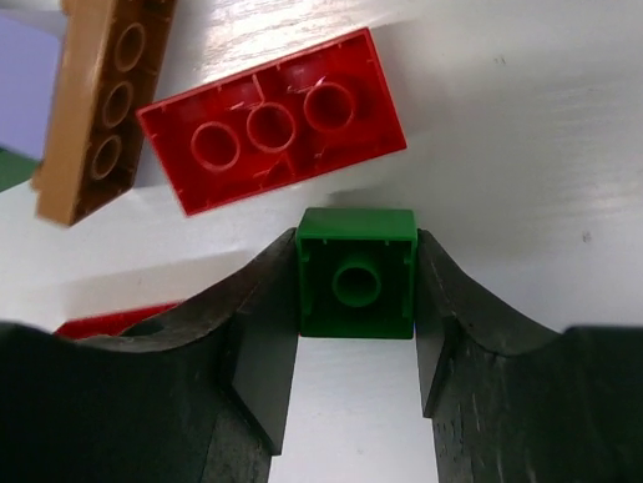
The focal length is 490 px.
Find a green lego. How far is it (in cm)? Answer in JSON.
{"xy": [357, 252], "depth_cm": 13.5}
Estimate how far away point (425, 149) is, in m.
0.148
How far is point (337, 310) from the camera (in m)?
0.138
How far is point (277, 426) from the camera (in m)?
0.106
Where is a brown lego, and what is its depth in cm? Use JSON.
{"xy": [121, 18], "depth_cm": 11.6}
